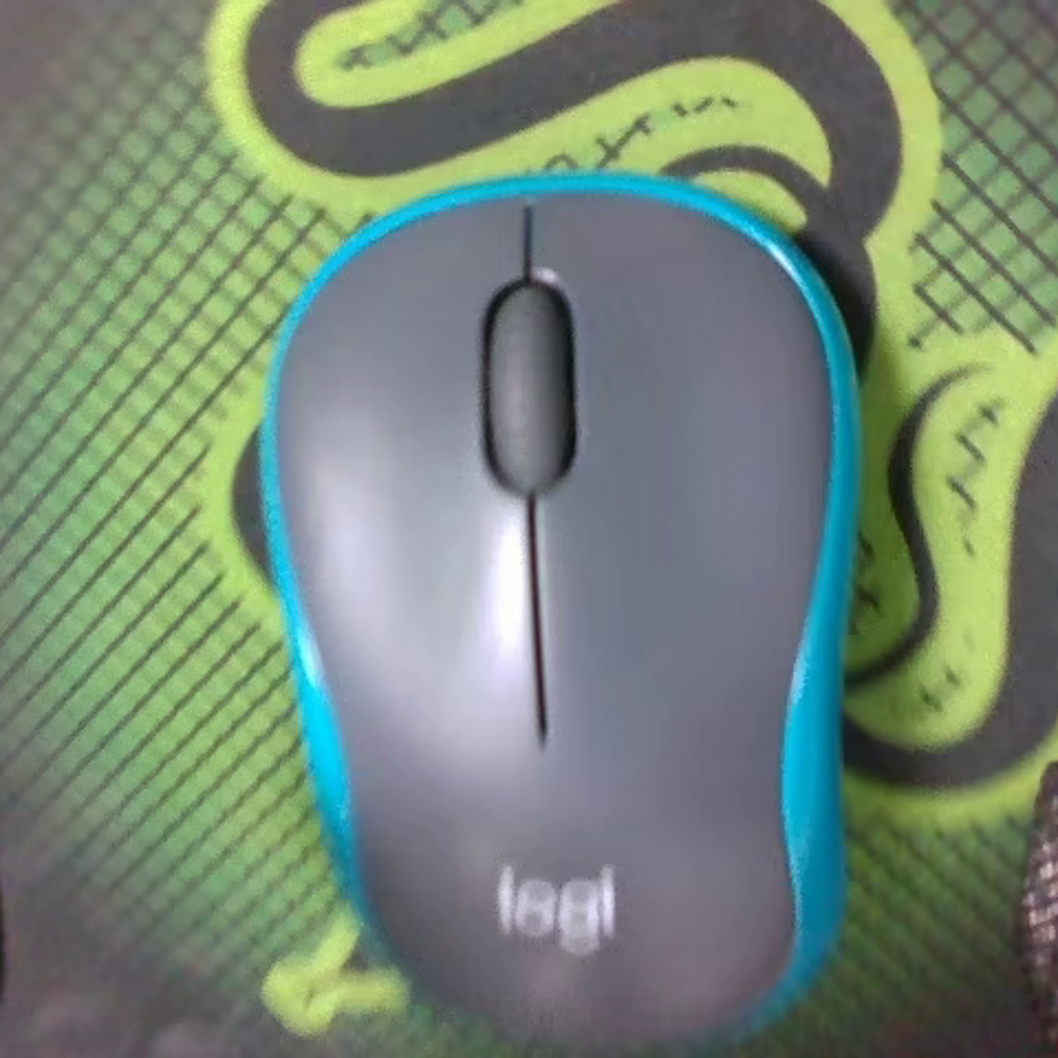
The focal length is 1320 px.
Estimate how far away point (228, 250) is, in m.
0.145
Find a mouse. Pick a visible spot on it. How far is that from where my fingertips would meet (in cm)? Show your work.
Where the fingertips would meet: pixel (502, 878), depth: about 12.0 cm
Mouse: pixel (560, 441), depth: about 11.9 cm
Forward = object depth - fingertip depth = 11.9 - 12.0 = -0.1 cm
Right of the fingertips: about 0.5 cm
Down from the fingertips: about -3.9 cm
Straight-line distance = sqrt(forward^2 + right^2 + down^2) = sqrt((-0.1)^2 + 0.5^2 + (-3.9)^2) = 3.9 cm
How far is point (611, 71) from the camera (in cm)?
13.4
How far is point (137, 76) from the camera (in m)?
0.142
